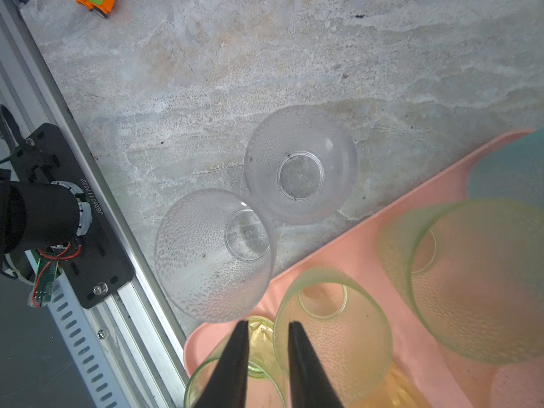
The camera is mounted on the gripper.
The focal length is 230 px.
**Question:** Estimate how far from the lens the point at (494,144) is. Measure in millimetres. A rough figure will do. Number only.
**Answer:** 194

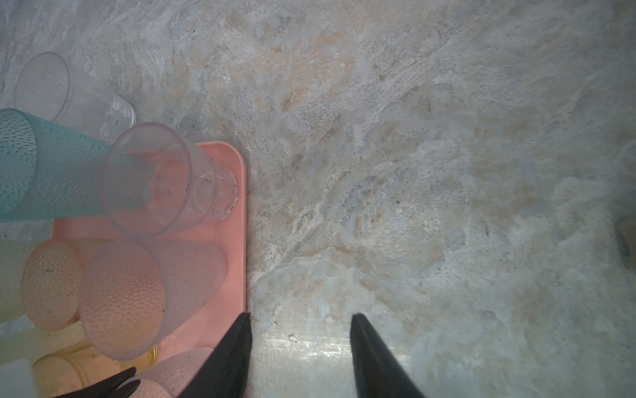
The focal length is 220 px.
**Question:** Estimate how far from the lens the point at (538,121) is. Measure in millimetres. A rough figure will do. Number only.
**Answer:** 199

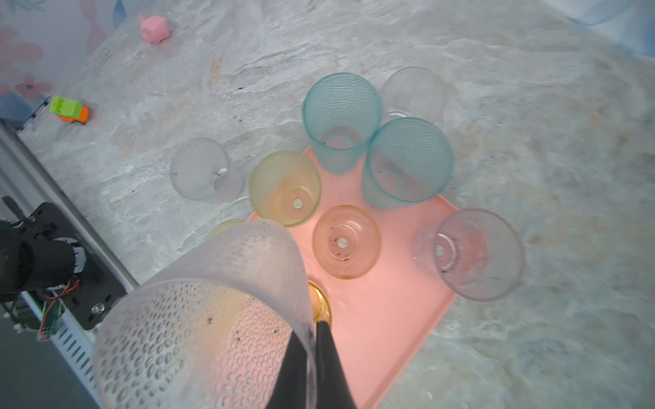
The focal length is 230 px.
**Question:** Estimate how far from the lens the point at (536,172) is. Measure in millimetres. A rough figure will do. Number only.
**Answer:** 319

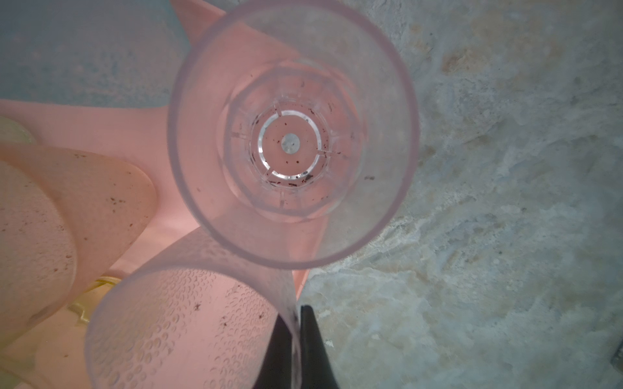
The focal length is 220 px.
**Question:** Estimate how far from the lens the point at (93,240) is. Measure in millimetres. A rough figure will do. Number only.
**Answer:** 95

